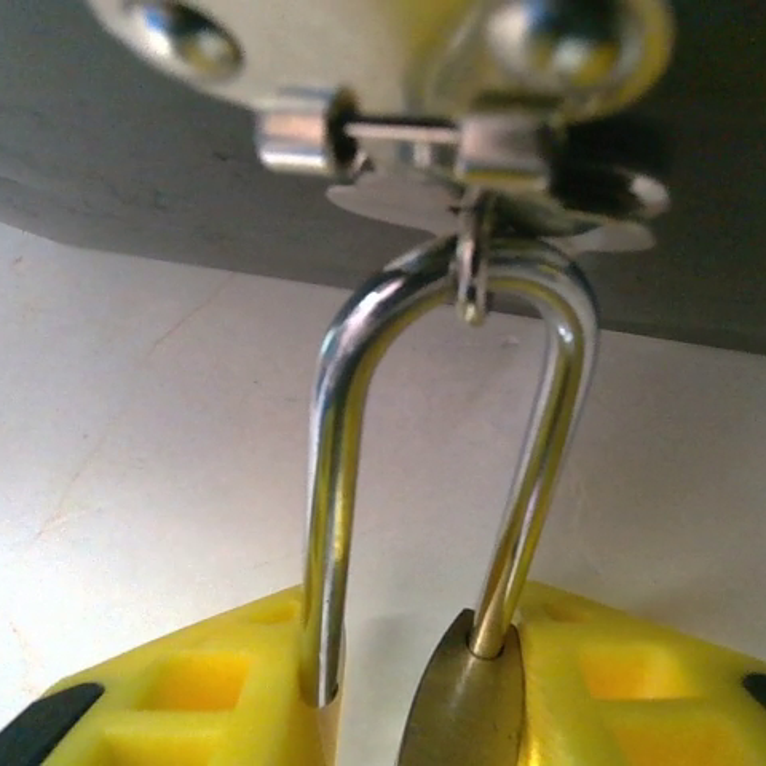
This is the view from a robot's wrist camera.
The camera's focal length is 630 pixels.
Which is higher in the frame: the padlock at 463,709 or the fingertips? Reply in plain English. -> The fingertips are higher in the frame.
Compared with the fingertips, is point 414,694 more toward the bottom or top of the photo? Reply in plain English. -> Point 414,694 is closer to the bottom edge than the fingertips.
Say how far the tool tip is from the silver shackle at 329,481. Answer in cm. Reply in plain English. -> Measured from the fingertips, the silver shackle at 329,481 is 4.3 cm away.
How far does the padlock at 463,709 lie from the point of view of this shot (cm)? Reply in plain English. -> The depth of the padlock at 463,709 is 7.5 cm.
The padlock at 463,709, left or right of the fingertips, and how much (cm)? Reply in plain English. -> Seen from the wrist camera, the padlock at 463,709 is offset from the fingertips by 0.5 cm right.
